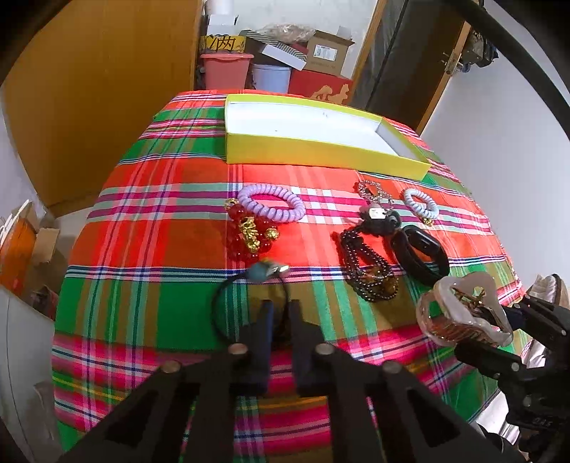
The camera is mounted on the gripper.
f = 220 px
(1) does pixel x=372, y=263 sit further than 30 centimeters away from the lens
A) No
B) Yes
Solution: A
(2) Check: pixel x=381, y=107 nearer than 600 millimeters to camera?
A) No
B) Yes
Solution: A
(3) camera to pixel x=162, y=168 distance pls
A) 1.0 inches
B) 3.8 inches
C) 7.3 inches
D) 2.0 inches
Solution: C
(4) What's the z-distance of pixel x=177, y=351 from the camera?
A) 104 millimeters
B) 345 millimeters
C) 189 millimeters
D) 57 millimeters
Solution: A
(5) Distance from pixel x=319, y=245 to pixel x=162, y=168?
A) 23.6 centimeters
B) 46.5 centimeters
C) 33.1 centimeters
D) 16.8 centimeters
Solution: D
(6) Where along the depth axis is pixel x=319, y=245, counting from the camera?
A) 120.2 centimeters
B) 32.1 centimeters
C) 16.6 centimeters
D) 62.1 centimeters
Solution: C
